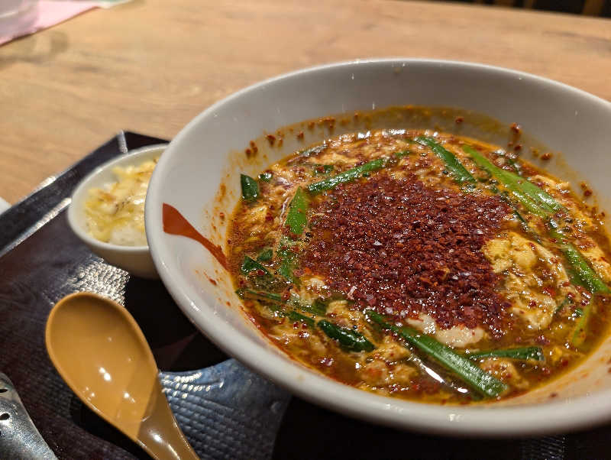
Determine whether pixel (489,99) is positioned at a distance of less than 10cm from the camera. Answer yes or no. No
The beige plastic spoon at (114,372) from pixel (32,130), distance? 22.8cm
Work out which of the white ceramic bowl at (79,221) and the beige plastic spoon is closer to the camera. The beige plastic spoon
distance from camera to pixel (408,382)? 20.2cm
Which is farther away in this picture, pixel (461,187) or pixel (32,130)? Pixel (32,130)
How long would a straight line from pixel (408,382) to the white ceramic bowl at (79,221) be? 18.4cm
